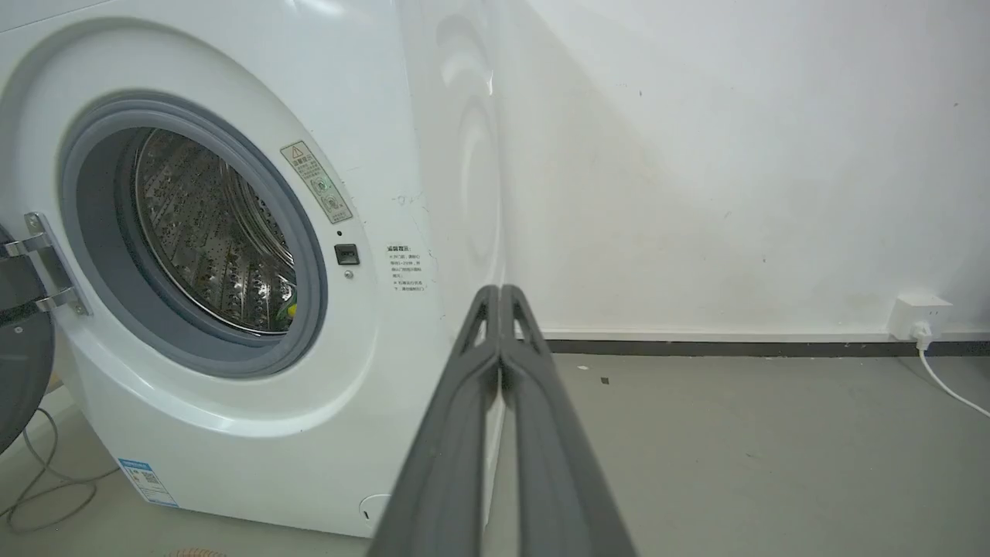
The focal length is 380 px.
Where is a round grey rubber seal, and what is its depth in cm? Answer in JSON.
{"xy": [228, 353], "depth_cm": 50.9}
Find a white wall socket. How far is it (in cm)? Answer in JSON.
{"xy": [916, 306], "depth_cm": 77.8}
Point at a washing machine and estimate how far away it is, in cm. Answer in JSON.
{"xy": [335, 240], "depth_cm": 38.2}
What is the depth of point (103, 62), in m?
0.34
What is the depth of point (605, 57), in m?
0.71
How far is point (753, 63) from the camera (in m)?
0.68
